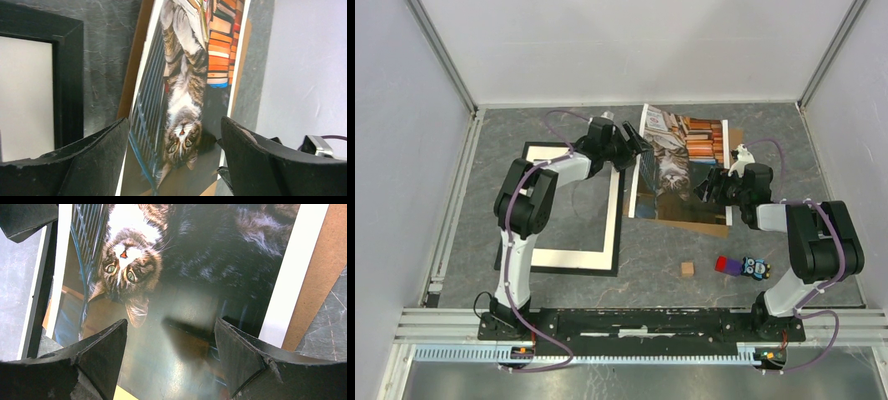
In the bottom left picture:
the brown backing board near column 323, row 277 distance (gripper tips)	0.115 m
